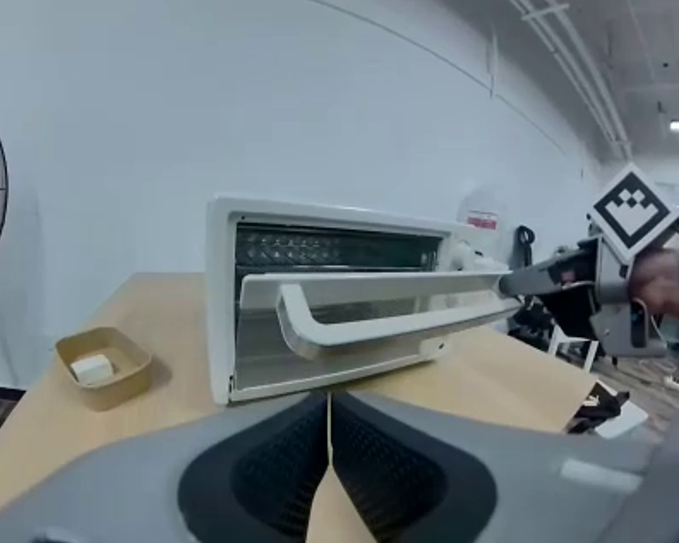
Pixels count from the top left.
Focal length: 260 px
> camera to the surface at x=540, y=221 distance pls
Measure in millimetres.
2197 millimetres.
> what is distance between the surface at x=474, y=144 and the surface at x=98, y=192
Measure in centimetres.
214 centimetres.
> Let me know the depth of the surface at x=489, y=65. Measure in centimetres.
155 centimetres.
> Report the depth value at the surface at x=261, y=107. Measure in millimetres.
979 millimetres.
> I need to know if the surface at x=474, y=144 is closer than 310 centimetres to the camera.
Yep.
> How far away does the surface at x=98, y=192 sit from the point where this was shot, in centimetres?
76 centimetres.
